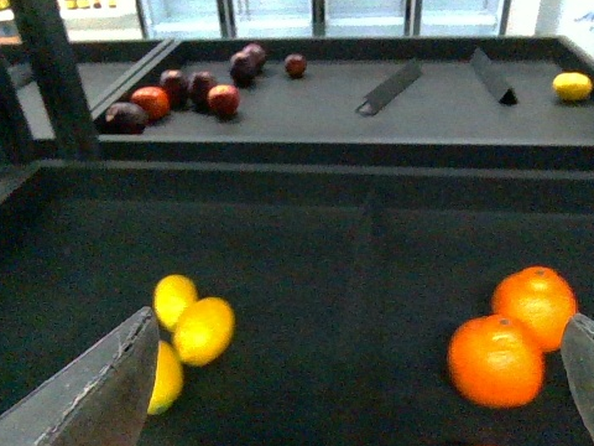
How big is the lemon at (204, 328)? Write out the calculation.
Actual size ≈ 8.5 cm
Endpoints: (188, 363), (220, 298)
Size in pixels = √((220 − 188)² + (363 − 298)²) = 72 px
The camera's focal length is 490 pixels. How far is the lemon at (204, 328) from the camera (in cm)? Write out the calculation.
Depth = focal length × actual size / size in pixels = 490 × 8.5 / 72 = 57.8 cm
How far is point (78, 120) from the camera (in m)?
0.908
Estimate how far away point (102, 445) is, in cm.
7.8
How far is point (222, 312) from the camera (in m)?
0.589
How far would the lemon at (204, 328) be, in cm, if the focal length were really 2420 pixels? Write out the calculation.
Depth = focal length × actual size / size in pixels = 2420 × 8.5 / 72 = 285.7 cm
